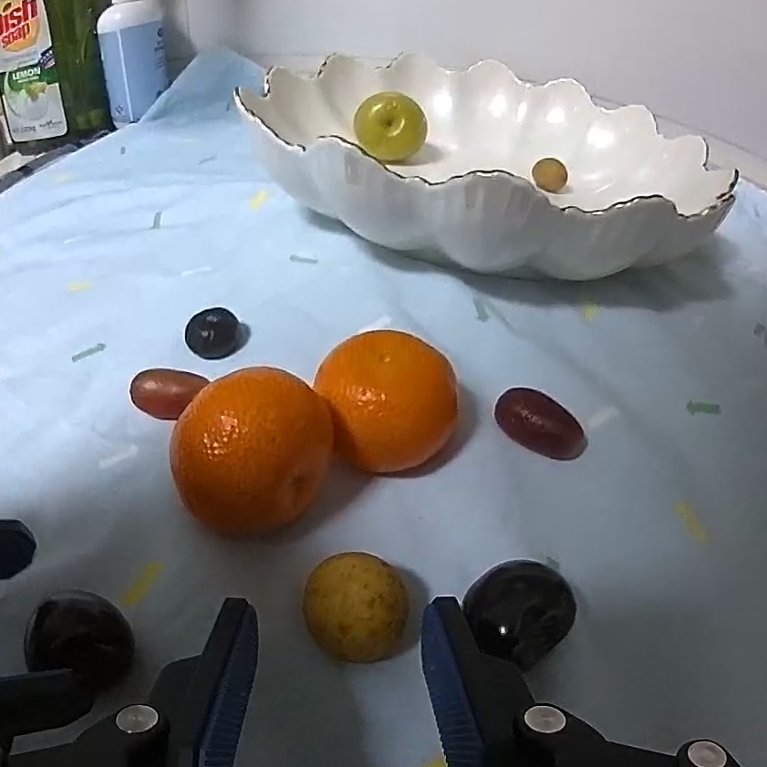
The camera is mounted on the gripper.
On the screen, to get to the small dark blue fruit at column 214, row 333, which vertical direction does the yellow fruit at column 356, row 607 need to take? Up.
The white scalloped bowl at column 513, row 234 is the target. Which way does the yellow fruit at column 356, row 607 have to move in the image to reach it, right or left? Right.
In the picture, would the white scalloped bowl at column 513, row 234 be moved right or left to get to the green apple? Left.
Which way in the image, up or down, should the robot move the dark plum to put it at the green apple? Up.
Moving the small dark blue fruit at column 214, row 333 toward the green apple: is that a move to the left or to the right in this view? Right.
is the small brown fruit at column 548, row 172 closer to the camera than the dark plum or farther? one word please Farther.
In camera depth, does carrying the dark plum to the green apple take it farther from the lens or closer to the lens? Farther.
